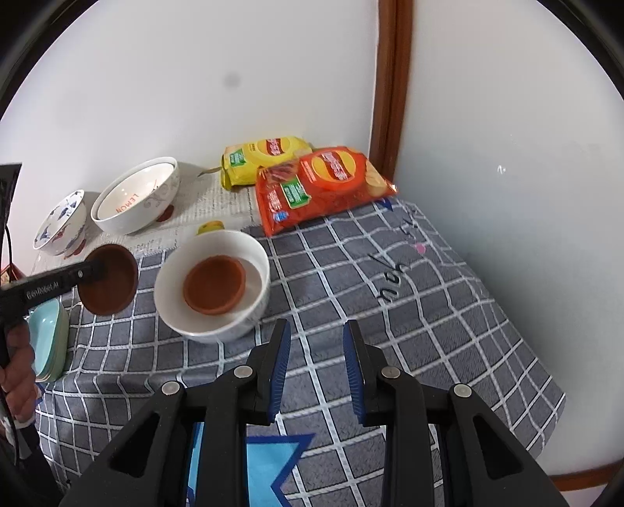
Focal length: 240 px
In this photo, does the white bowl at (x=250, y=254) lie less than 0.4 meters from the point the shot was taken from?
yep

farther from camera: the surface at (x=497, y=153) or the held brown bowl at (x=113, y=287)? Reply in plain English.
The surface at (x=497, y=153), by depth.

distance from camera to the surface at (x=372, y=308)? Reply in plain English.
0.233 meters from the camera.

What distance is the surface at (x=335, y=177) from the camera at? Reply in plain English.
It's about 0.318 meters away.

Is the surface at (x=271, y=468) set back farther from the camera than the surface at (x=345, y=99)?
nope

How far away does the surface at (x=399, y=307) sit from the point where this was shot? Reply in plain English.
Roughly 0.237 meters from the viewpoint.

